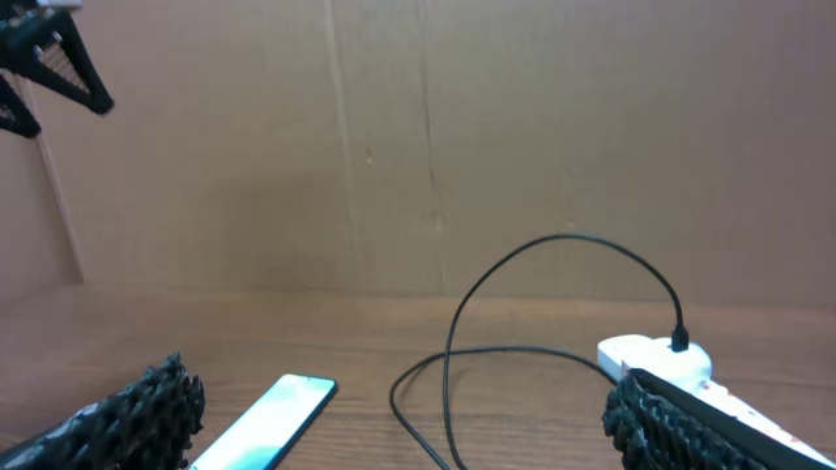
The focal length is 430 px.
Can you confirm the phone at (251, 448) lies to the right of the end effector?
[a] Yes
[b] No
b
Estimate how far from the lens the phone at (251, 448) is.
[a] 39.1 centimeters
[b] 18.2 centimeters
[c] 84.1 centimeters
a
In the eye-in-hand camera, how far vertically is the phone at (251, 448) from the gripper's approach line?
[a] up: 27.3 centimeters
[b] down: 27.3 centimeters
b
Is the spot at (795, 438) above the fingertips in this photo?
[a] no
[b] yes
a
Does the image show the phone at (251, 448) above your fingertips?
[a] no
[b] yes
a
